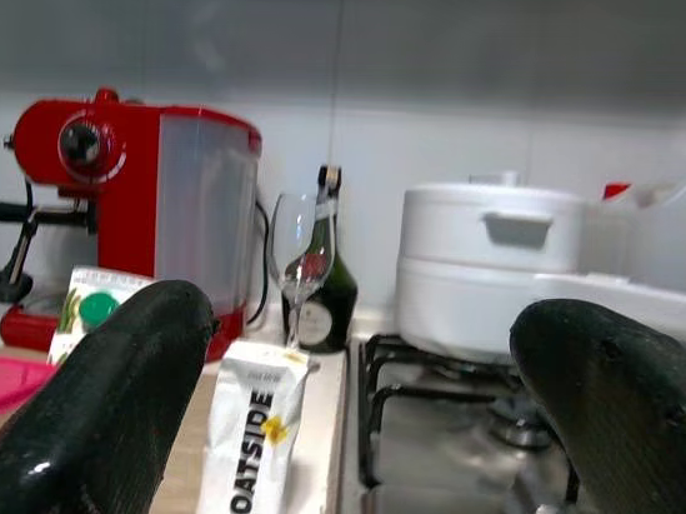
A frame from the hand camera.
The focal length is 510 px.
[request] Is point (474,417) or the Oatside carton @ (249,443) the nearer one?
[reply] Oatside carton @ (249,443)
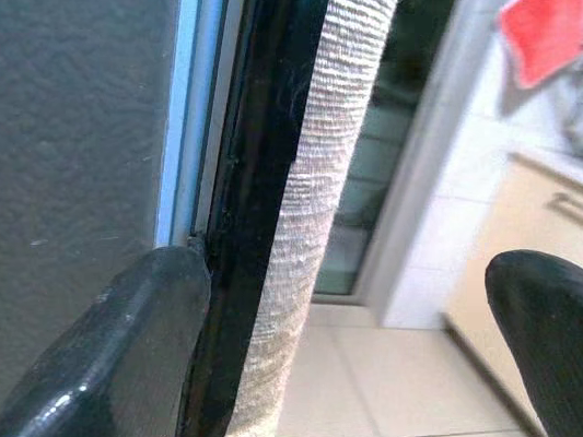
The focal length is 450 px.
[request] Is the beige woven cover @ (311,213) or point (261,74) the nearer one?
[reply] point (261,74)
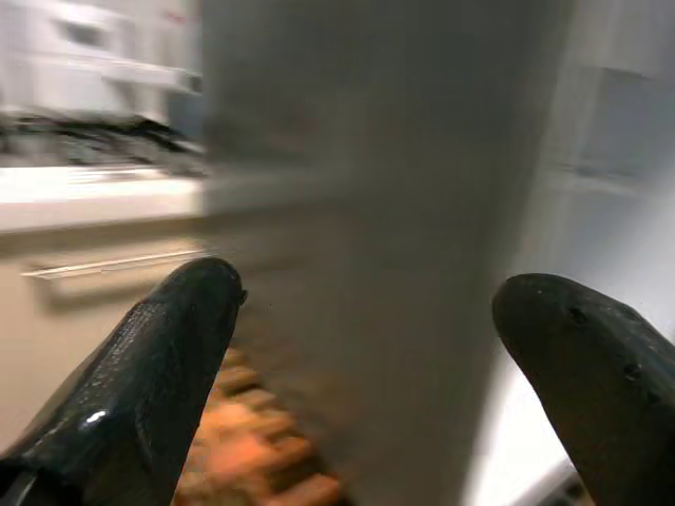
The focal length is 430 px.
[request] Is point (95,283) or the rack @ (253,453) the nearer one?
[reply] rack @ (253,453)
